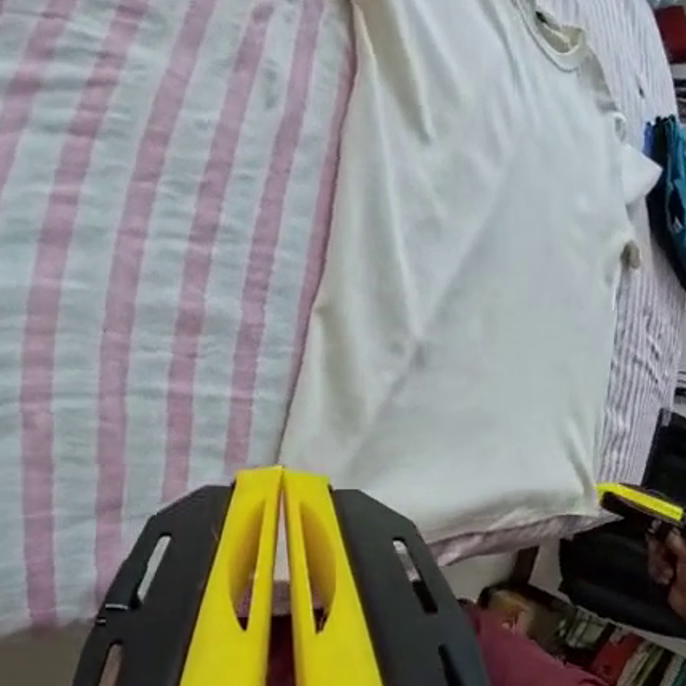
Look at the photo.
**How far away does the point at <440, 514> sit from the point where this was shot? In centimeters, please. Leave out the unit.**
42.1

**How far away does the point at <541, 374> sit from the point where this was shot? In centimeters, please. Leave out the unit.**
57.7

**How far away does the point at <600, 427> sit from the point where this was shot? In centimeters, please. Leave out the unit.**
76.2

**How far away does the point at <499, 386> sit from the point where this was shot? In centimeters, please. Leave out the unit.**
50.5

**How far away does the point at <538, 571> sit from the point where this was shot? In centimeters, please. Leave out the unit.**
225.7

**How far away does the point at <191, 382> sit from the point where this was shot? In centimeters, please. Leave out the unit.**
28.2

